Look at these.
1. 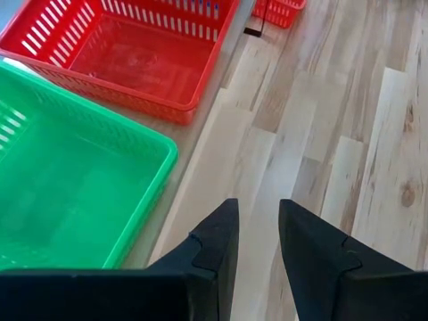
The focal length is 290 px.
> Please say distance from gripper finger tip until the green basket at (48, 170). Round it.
approximately 20 centimeters
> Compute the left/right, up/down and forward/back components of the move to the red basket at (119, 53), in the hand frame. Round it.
13 centimeters to the left / 6 centimeters up / 20 centimeters forward
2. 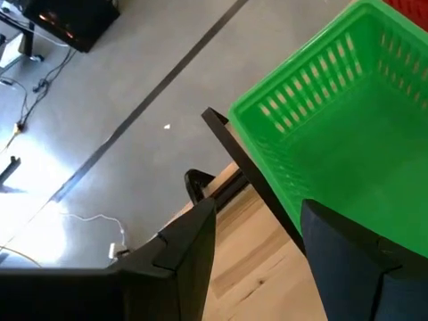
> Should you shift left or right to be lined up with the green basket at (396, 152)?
right
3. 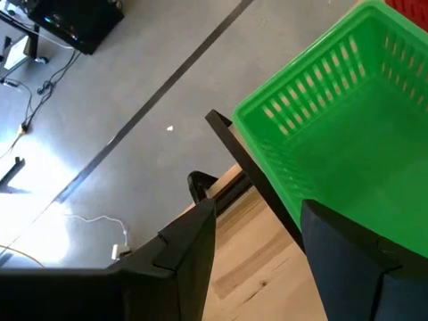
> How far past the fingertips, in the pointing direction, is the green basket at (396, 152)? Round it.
approximately 9 centimeters
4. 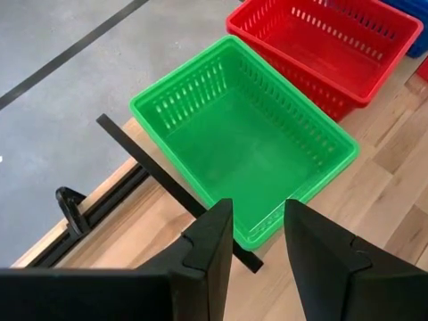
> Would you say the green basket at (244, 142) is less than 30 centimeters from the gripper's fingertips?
yes
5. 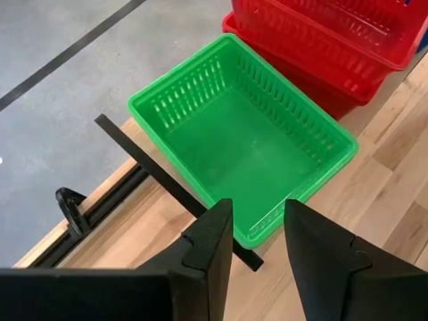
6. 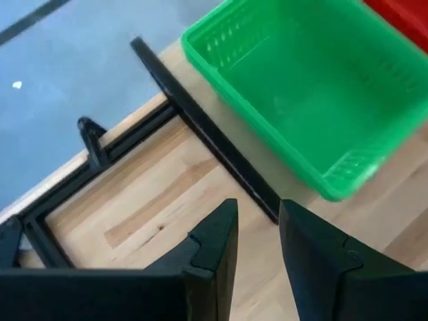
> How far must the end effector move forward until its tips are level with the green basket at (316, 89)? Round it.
approximately 16 centimeters
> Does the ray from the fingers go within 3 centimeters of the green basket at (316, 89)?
no
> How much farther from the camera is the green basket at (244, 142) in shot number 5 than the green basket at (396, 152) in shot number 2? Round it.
10 centimeters
